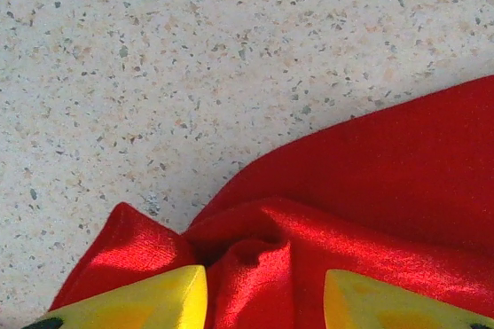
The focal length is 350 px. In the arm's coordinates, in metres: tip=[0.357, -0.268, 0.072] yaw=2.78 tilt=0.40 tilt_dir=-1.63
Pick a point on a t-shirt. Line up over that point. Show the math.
T-shirt: at (419, 178)
Spot straight below the gripper: (282, 226)
Offset right in the image ~ 0.051 m
Offset up in the image ~ 0.024 m
Image right, in the arm's axes = (cos(yaw), sin(yaw)) = (cos(2.78), sin(2.78)) = (-0.935, 0.354)
Image up, in the arm's axes = (-sin(yaw), cos(yaw)) = (-0.354, -0.935)
Move = offset right * image right + offset up * image up = 0.051 * (-0.935, 0.354) + 0.024 * (-0.354, -0.935) = (-0.056, -0.004) m
Target = tip + move = (0.357, -0.268) + (-0.056, -0.004) = (0.301, -0.272) m
Distance to move = sqrt((-0.056)**2 + (-0.004)**2) = 0.056 m
Lined up before the move (within 0.02 m)? 0.056 >= 0.02, so no
